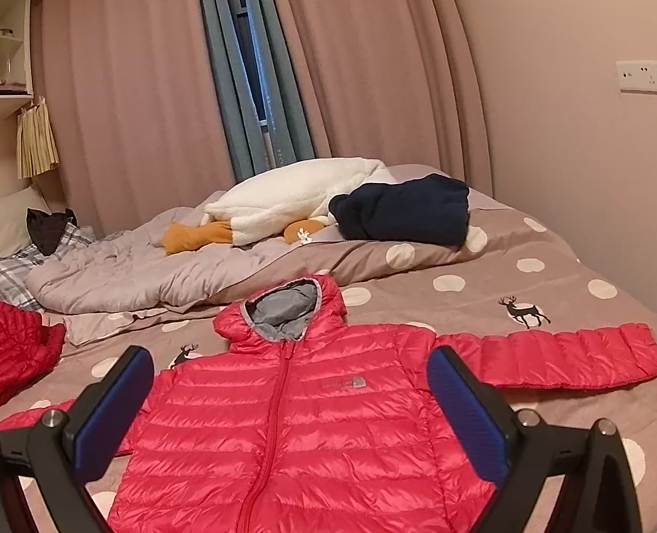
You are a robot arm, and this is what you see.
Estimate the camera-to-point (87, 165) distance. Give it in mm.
1260 mm, roughly.
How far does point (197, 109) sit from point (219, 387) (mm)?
~1297 mm
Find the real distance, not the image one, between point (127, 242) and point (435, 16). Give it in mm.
Roughly 1716 mm.
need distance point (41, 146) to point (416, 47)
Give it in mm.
Looks like 1891 mm.
